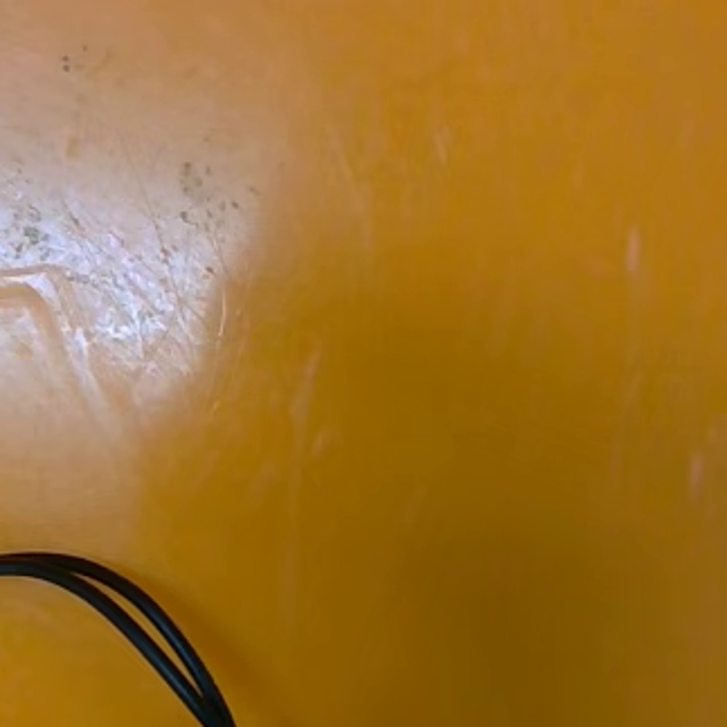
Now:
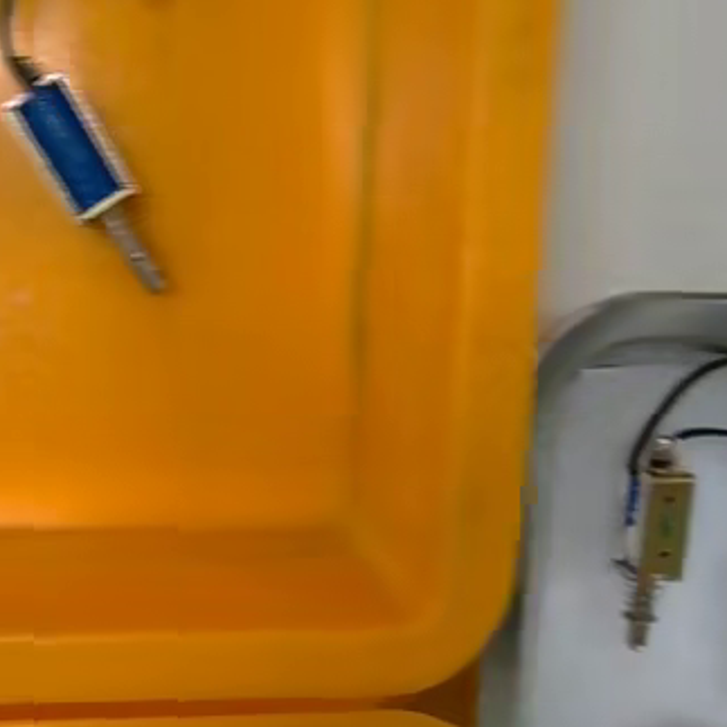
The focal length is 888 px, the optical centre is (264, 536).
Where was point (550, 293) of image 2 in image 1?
out of view
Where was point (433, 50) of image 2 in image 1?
out of view
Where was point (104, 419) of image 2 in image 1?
out of view
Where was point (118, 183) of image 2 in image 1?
out of view
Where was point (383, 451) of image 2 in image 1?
out of view
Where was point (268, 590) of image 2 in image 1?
out of view
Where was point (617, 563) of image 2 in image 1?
out of view
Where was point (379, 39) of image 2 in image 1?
out of view
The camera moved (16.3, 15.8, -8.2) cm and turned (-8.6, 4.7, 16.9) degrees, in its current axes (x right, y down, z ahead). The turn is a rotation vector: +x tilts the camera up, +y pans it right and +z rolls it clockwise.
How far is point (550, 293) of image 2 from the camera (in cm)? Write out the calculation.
In image 1: out of view, so can't triangulate
Depth ≈ 23.5 cm
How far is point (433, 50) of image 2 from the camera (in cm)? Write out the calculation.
In image 1: out of view, so can't triangulate
Depth ≈ 17.8 cm
